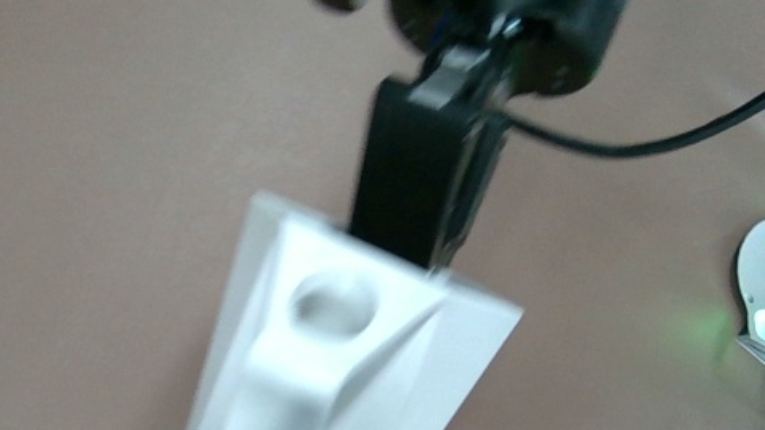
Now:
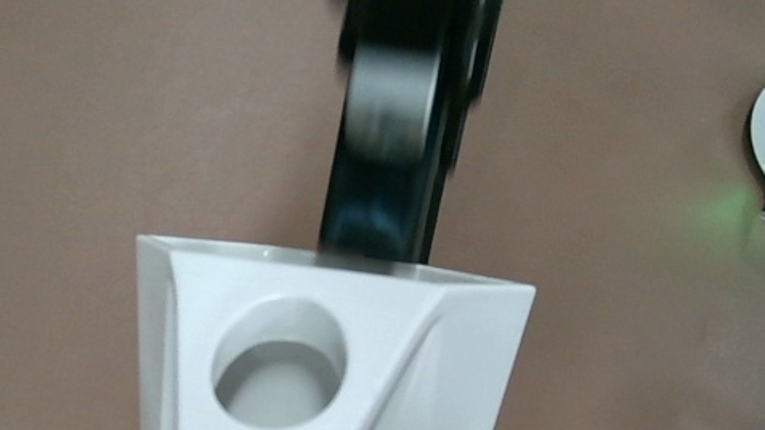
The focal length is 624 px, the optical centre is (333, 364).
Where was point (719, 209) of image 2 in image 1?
[698, 326]
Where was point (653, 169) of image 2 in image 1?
[644, 279]
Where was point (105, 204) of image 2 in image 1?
[140, 221]
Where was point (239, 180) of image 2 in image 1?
hidden
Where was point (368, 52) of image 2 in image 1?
moved
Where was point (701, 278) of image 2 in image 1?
[672, 386]
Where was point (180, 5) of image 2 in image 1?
[243, 58]
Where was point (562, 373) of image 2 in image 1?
out of view
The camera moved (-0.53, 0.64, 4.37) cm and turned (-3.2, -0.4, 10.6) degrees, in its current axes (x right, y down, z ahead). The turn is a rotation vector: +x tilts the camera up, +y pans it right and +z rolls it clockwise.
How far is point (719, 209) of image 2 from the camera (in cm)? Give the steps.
In image 1: (698, 326)
Lens distortion: small
Corrected for the turn = (698, 326) rotated by (3.2, 0.4, -10.6) degrees = (690, 223)
Parallax in x = 690 − 719 = -29 px
Pixels from centre = 690 − 333 = 357 px
Depth = (focal length × move right − pixels from centre × move ahead) / parallax = (624 × (-0.53) − 357 × 4.37) / (-29) = (-330.72 − 1560.09) / (-29) = -1890.81 / (-29) = 65.2 cm
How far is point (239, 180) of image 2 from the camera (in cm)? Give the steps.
In image 1: hidden, so can't triangulate
Estimated depth ≈ 54.3 cm
